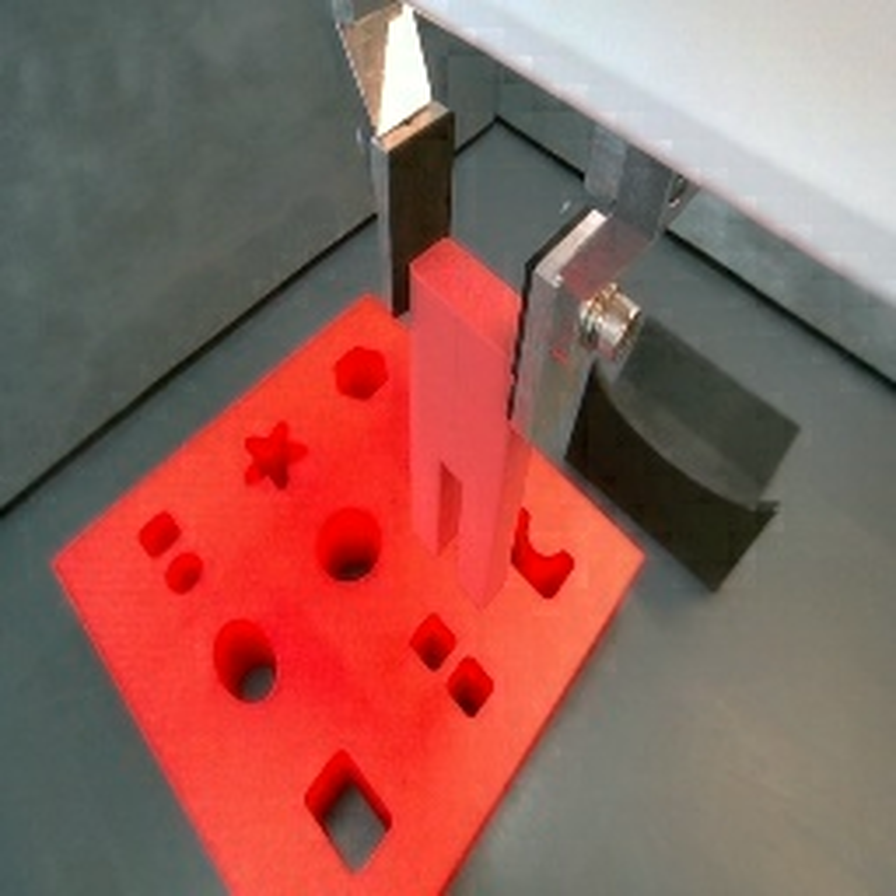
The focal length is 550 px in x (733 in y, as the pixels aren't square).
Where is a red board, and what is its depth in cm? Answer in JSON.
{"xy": [281, 544], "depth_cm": 29.9}
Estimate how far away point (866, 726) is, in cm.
31.5
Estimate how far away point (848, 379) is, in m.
0.442
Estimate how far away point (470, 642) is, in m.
0.278
